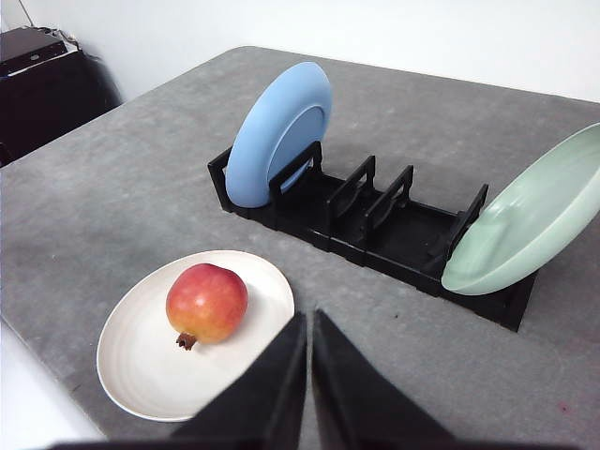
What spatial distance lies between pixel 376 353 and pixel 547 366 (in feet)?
0.49

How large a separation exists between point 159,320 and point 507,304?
0.36m

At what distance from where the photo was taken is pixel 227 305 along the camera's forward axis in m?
0.41

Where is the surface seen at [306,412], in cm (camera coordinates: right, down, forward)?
(-0.2, 16.8, 38.0)

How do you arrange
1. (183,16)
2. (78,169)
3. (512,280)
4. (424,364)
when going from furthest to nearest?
(183,16) > (78,169) > (424,364) > (512,280)

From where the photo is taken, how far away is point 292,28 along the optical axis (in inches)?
38.40

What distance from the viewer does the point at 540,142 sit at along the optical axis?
24.57 inches

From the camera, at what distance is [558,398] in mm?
359

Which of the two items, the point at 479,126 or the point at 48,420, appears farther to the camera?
the point at 479,126

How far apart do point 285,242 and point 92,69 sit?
1504mm

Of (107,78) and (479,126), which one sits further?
(107,78)

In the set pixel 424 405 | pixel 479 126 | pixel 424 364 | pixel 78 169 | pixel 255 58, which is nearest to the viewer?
pixel 424 405

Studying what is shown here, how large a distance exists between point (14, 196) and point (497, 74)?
0.85 m

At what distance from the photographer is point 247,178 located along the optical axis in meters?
0.48

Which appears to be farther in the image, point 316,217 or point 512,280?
point 316,217

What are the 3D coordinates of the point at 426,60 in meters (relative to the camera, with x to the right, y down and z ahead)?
(0.227, -0.315, 0.822)

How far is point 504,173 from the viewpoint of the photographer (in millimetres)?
585

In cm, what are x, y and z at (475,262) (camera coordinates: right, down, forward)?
(17.7, 4.1, 44.8)

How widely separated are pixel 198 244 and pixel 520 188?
396 mm

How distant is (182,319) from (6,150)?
1511 millimetres

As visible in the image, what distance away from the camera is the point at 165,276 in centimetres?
50.2

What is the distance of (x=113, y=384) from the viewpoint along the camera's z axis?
1.327ft

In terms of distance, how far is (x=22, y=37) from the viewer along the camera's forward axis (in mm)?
1583
